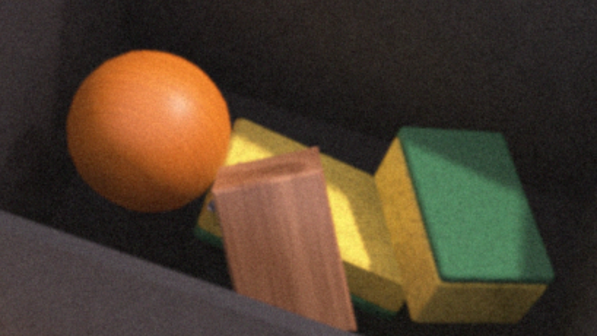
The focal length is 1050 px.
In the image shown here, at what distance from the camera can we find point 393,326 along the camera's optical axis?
588mm

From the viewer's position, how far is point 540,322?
0.593 metres

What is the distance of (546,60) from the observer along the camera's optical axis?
0.514 m

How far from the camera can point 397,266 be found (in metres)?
0.509

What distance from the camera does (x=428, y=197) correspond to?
486 millimetres

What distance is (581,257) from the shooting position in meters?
0.584

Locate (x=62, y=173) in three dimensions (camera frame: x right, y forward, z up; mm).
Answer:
(-135, 597, -3)

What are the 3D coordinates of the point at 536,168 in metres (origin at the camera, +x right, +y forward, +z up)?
(0.135, 0.607, 0.000)

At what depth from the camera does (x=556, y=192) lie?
623 mm

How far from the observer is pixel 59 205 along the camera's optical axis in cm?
61.0

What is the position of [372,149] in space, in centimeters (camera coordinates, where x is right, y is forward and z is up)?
(4.4, 63.4, 1.1)

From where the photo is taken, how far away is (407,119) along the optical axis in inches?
23.84
